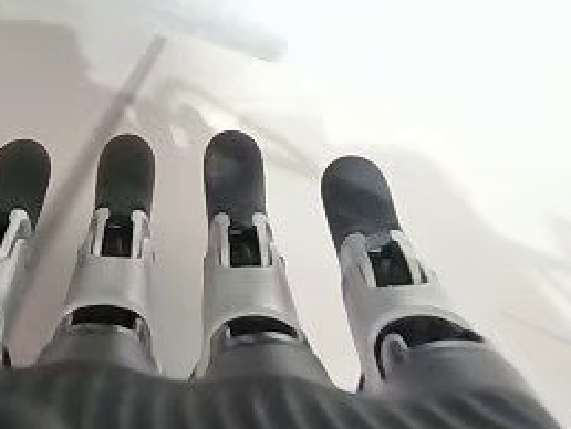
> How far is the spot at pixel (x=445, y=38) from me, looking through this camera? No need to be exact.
57 cm
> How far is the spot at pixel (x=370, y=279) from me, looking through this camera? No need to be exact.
10 cm
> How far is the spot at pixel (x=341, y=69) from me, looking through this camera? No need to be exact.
57 cm
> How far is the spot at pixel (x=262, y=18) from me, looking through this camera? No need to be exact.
54 cm
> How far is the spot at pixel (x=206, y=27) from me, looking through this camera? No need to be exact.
54 cm
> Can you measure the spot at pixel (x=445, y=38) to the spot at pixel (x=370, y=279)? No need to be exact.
50 cm
